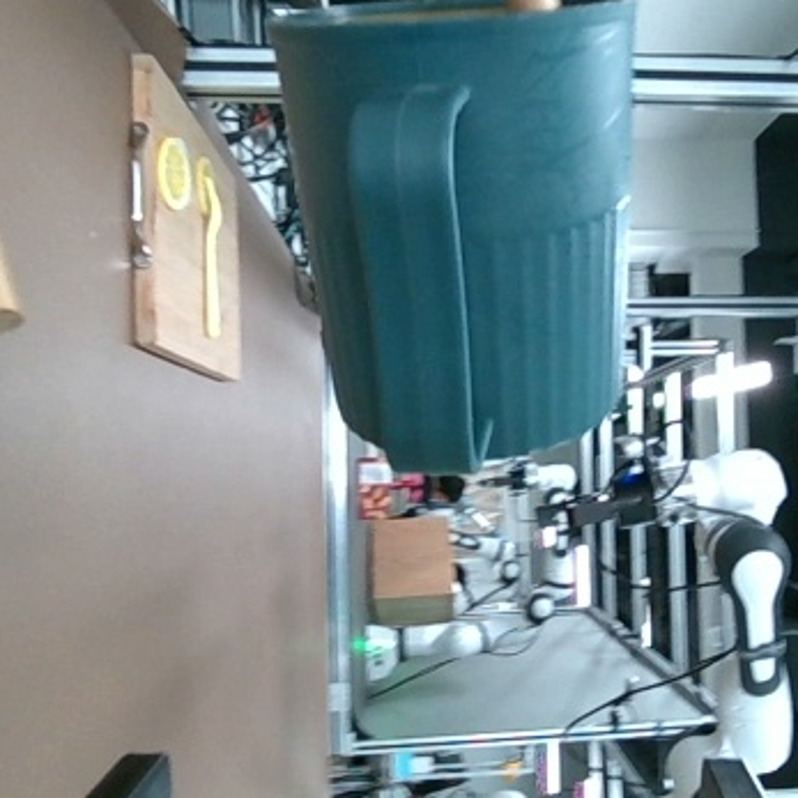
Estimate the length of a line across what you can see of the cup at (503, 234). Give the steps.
Actual size: about 7.0 cm
Edges: (308, 243), (623, 230)
Size in the image = sqrt((623 - 308)^2 + (243 - 230)^2) = 315 px
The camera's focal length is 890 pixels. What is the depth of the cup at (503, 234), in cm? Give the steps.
Depth = focal length * actual size / size in the image = 890 * 7.0 / 315 = 19.8 cm
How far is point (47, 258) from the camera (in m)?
0.546
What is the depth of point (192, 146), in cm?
85.9
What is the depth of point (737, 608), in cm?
123.1
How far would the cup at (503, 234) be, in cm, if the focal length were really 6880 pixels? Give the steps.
Depth = focal length * actual size / size in the image = 6880 * 7.0 / 315 = 152.9 cm
